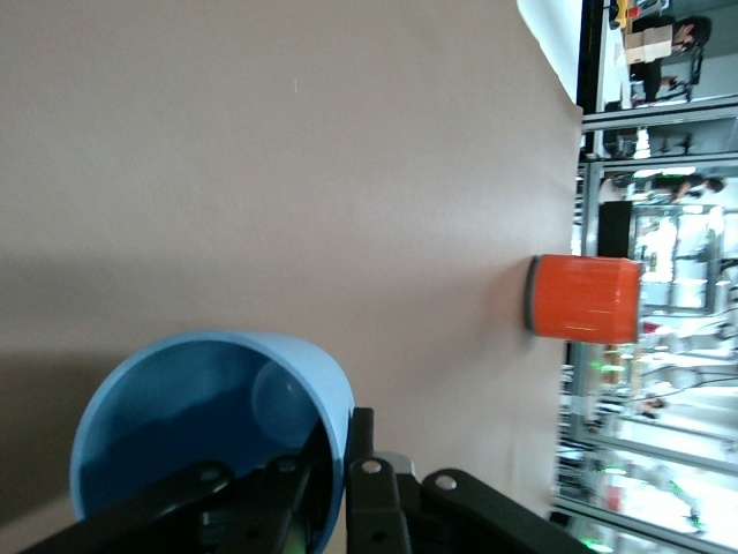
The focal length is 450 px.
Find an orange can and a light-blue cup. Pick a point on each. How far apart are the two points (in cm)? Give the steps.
Orange can: pixel (580, 297), depth ≈ 87.2 cm
Light-blue cup: pixel (236, 398), depth ≈ 20.1 cm
Gap in the image plane ≈ 46.9 cm
Depth gap = 87.2 − 20.1 = 67.1 cm
Distance = √(gap in the image plane² + depth gap²) = √(46.9² + 67.1²) = 81.9 cm
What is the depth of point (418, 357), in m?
0.520
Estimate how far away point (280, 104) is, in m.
0.311
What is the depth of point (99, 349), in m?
0.219
